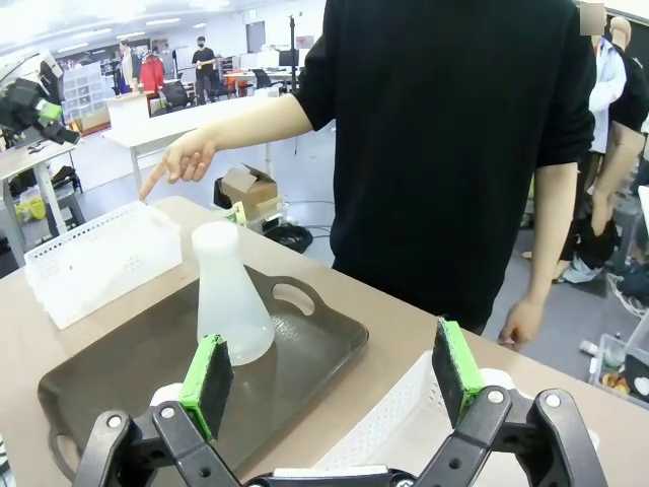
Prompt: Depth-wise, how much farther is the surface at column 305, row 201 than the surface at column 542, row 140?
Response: 251.8 cm

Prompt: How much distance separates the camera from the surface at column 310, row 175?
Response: 347.0 cm

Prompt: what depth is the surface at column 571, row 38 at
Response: 32.4 cm

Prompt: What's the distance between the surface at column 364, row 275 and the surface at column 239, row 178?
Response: 201.3 cm

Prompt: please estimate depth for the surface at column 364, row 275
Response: 63.6 cm

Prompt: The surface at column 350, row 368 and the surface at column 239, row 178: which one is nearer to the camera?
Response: the surface at column 350, row 368

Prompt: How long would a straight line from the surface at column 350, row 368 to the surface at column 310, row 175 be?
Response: 315.3 cm

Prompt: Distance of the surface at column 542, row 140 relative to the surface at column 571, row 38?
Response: 15.1 cm

